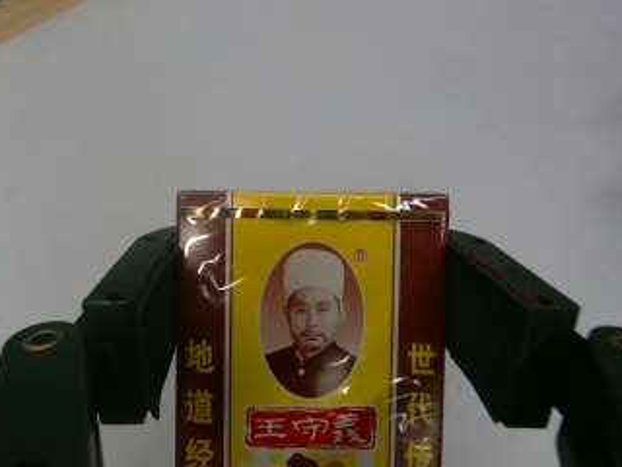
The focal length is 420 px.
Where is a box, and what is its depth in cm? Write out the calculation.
Position in the image: (310, 279)
Opposite edges: (179, 328), (442, 328)
Size in the image = 442 - 179 = 263 px
Real size ≈ 5.2 cm
Distance = focal length * real size / size in the image = 420 * 5.2 / 263 = 8.3 cm
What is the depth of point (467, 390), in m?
0.157
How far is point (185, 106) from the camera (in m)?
0.240
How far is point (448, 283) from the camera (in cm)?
8.5
